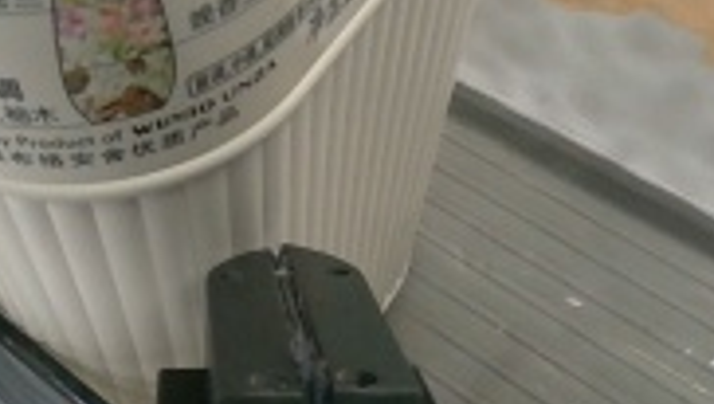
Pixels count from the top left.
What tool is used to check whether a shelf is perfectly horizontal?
A spirit level

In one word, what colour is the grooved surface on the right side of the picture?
Grey

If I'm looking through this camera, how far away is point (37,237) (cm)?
9.0 centimetres

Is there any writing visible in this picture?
Yes, there is printed text.

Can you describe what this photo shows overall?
A dark gripper points at a cream, vertically ribbed container with a printed label showing a floral picture and some Chinese text. The container stands on a grey, grooved surface. A blurry pale area and a patch of tan are visible in the upper right corner.

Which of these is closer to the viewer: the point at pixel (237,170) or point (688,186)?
the point at pixel (237,170)

